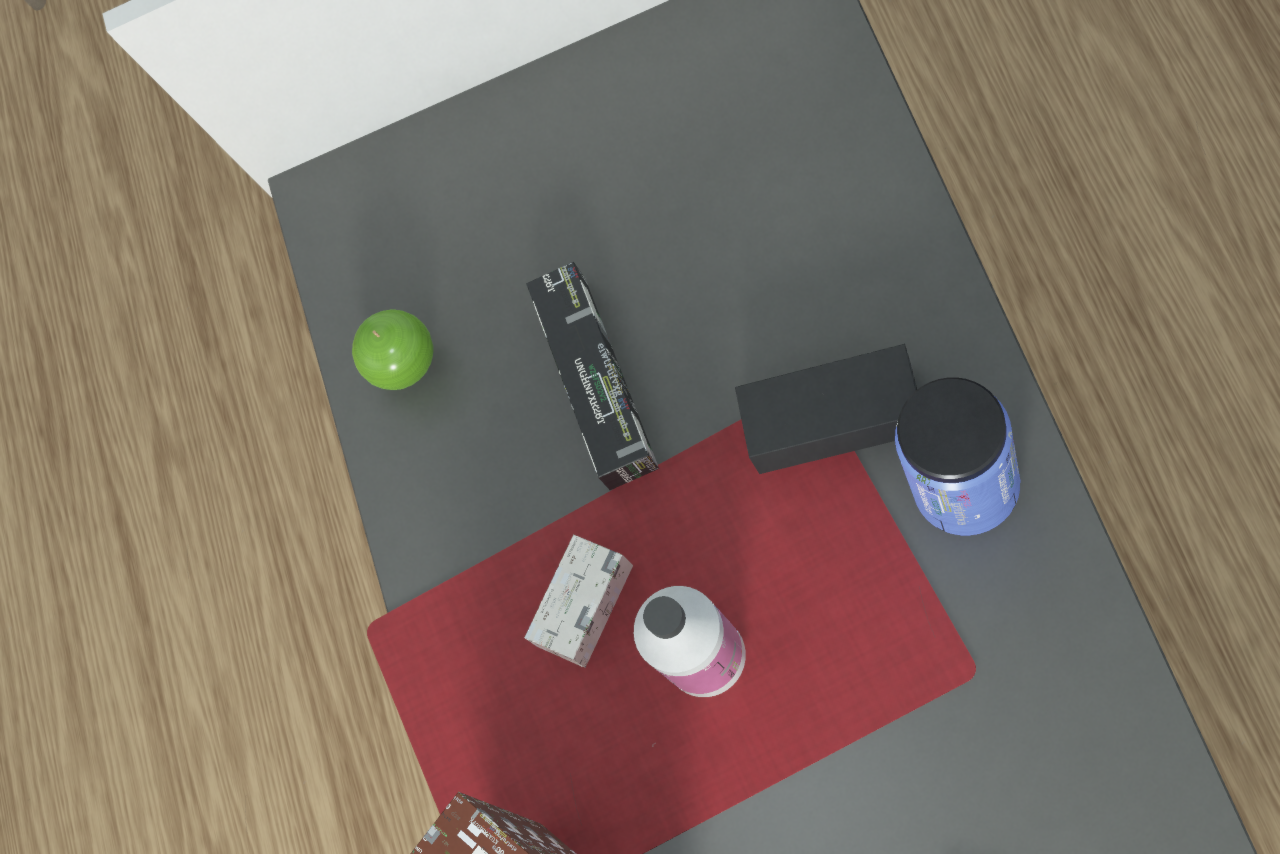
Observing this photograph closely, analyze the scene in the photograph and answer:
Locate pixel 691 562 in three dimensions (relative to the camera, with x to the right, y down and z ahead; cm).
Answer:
(4.4, 11.5, 146.8)

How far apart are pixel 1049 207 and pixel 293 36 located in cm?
126.7

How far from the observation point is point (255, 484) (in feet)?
8.597

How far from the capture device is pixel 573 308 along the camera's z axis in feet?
5.026

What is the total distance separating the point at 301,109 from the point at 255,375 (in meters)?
1.110

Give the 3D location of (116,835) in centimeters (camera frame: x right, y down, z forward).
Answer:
(-75.0, 58.6, 248.9)

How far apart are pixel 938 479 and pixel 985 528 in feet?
0.432

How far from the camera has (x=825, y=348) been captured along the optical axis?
1.503 m

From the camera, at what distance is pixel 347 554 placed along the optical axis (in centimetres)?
254.3

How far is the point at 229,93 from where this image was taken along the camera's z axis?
1578mm

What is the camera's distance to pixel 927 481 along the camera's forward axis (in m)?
1.303

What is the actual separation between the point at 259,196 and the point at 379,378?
1341 millimetres

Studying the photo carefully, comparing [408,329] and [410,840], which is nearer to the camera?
[408,329]

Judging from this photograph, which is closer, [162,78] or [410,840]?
[162,78]

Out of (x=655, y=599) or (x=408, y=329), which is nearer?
(x=655, y=599)

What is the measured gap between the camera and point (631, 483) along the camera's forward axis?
4.938 ft

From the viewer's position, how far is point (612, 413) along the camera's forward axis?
1.489 m
